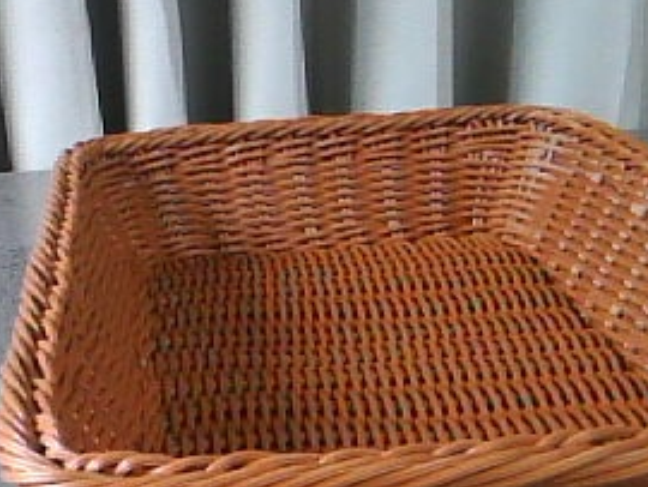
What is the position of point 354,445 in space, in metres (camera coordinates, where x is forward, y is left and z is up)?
(0.385, -0.010, -0.066)

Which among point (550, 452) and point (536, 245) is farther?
point (536, 245)

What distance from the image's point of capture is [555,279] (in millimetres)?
510

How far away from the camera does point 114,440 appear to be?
13.35 inches

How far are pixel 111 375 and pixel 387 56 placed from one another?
1.476ft

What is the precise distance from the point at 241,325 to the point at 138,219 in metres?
0.10

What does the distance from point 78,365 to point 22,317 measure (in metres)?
0.03

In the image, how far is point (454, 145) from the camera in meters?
0.56

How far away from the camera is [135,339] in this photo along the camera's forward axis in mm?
436

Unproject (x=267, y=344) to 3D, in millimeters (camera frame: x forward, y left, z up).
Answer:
(458, 22, -39)

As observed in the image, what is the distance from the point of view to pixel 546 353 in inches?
17.61

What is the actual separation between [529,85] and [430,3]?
3.74 inches

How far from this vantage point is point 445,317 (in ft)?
1.58

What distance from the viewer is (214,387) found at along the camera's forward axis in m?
0.42

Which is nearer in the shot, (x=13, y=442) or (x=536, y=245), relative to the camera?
(x=13, y=442)

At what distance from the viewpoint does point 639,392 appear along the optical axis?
1.372 ft

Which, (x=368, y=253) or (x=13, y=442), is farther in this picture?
(x=368, y=253)
